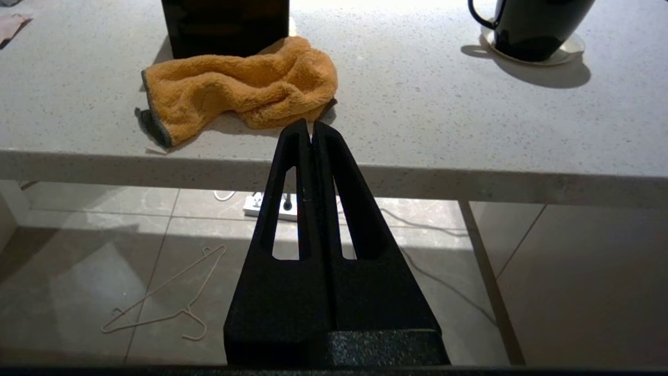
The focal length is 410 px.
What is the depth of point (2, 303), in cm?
130.8
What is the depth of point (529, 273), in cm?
111.9
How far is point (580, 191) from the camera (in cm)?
33.9
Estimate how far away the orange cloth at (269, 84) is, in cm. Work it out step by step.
Physical size ≈ 17.1 cm
Endpoints: (148, 108), (336, 72)
Size in the image = √((336 − 148)² + (108 − 72)²) = 191 px
Depth = focal length × physical size ÷ size in the image = 410 × 17.1 ÷ 191 = 36.7 cm
